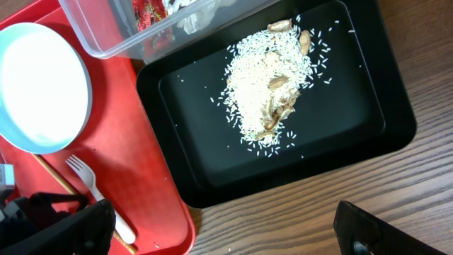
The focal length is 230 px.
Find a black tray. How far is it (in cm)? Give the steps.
Location: (352, 122)
Endpoints: (156, 134), (393, 58)
Size in pixels = √((393 − 156)² + (134 − 58)²) = 249 px
Actual size ≈ 27.0 cm
Distance = focal length × actual size / size in pixels = 230 × 27.0 / 249 = 24.9 cm
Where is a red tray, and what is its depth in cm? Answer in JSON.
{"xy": [115, 144], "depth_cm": 33.3}
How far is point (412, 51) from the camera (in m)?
0.251
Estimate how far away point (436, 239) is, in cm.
27.3
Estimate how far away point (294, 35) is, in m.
0.268
